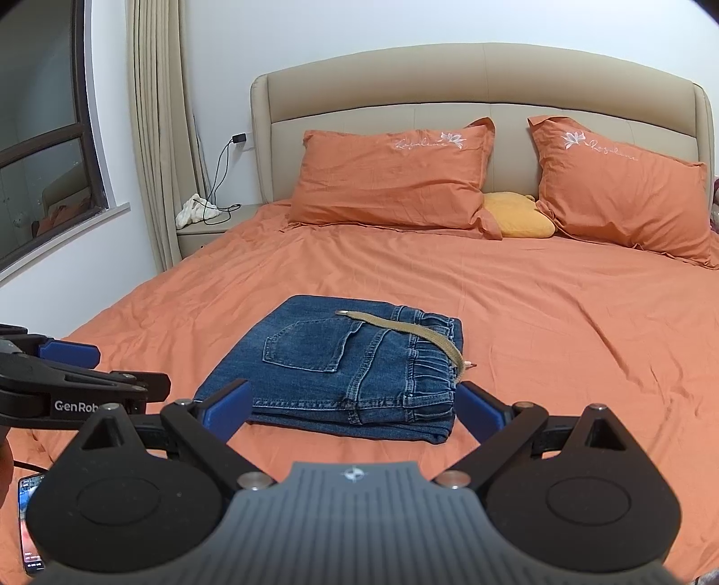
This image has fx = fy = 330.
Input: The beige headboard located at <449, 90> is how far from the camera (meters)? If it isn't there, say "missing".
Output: 0.976
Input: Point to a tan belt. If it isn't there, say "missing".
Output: <404, 328>
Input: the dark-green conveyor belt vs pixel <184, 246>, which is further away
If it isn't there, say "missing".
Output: missing
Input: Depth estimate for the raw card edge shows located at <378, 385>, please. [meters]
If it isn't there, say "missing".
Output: missing
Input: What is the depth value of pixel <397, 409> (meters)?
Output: 0.343
